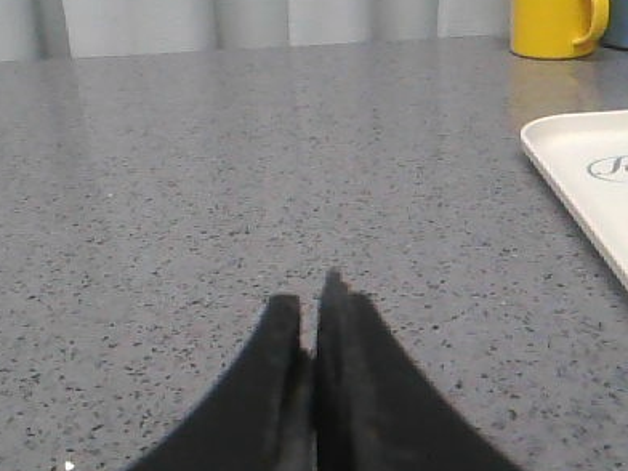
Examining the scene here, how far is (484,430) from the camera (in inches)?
9.31

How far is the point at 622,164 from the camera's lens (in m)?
0.403

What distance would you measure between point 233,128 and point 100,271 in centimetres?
18.7

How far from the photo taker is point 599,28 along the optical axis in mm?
581

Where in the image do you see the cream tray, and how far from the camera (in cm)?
(611, 217), 35.0 cm

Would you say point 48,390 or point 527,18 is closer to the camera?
point 48,390

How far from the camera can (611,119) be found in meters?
0.439

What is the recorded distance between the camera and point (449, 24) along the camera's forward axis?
2.288 feet

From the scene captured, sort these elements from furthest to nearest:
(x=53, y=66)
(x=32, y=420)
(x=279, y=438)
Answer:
1. (x=53, y=66)
2. (x=32, y=420)
3. (x=279, y=438)

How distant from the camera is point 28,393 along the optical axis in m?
0.266

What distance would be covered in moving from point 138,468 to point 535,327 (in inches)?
8.96

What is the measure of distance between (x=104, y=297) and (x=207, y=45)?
0.425 meters

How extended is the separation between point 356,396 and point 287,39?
2.108 ft

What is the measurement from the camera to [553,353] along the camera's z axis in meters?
0.267

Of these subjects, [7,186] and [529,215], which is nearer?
[529,215]

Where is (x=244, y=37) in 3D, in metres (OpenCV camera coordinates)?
(-0.063, -0.179, 0.702)

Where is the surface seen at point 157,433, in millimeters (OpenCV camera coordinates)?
(-47, 59, 244)

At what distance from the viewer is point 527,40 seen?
612 mm
